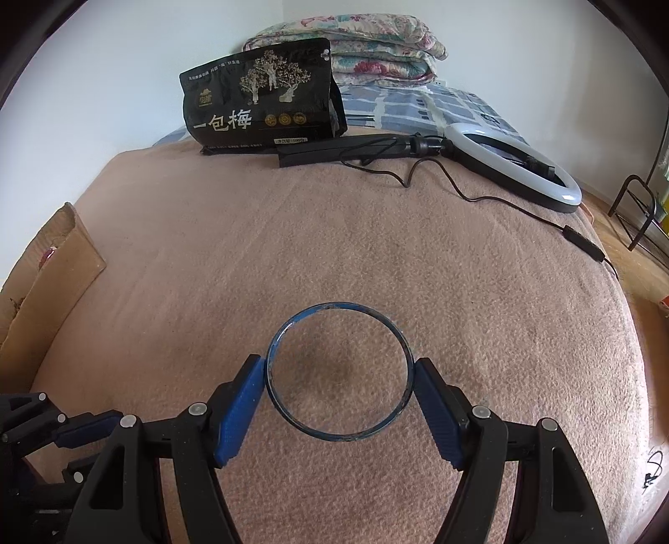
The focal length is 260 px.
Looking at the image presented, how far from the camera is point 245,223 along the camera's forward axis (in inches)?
8.51

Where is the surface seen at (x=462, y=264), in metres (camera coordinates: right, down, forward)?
(0.098, -0.020, 0.182)

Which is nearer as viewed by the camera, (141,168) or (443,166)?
(443,166)

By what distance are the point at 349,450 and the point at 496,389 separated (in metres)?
0.092

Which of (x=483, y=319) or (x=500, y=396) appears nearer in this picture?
(x=500, y=396)

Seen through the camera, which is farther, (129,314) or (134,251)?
(134,251)

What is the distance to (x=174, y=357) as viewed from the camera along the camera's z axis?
141mm

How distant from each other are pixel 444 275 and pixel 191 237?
22.1 centimetres

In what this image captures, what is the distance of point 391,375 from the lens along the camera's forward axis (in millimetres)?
135

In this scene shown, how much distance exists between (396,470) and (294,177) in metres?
0.276

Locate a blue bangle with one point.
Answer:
(340, 373)

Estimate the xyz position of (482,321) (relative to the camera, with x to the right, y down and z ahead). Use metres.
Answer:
(0.097, 0.020, 0.151)

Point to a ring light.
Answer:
(514,159)

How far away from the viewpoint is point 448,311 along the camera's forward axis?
0.515 feet

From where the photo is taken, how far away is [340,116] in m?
0.273

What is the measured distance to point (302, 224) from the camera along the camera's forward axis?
213 millimetres

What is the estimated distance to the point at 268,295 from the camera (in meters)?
0.169

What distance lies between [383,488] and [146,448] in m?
0.106

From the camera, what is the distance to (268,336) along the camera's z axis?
151mm
